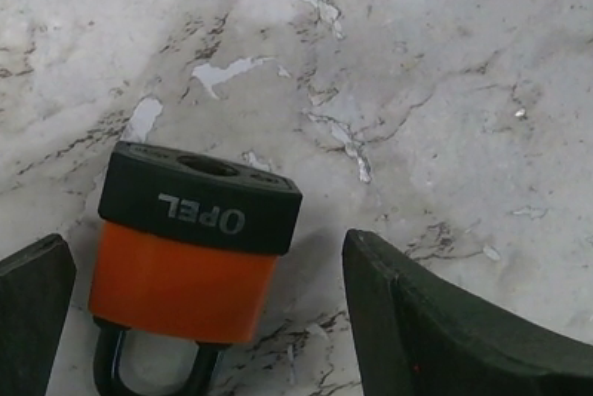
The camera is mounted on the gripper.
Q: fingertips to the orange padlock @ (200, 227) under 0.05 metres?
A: yes
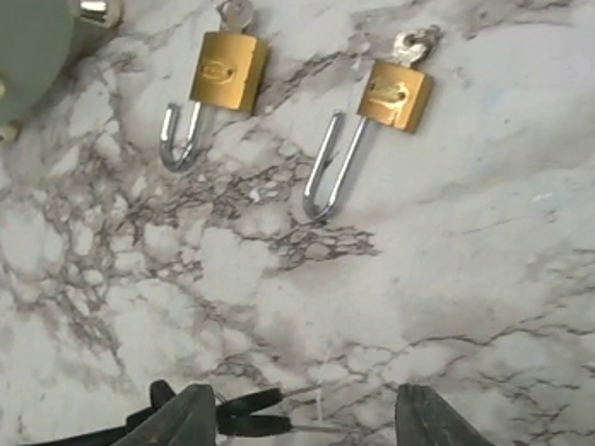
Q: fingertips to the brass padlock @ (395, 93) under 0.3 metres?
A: yes
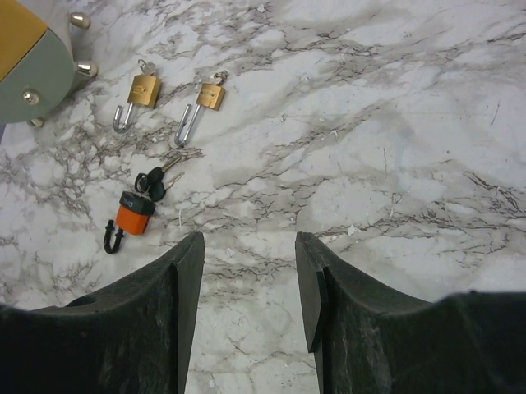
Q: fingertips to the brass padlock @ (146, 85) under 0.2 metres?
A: no
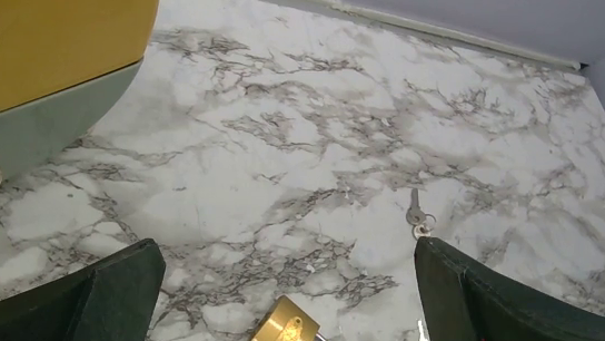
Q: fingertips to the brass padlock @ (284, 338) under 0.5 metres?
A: yes
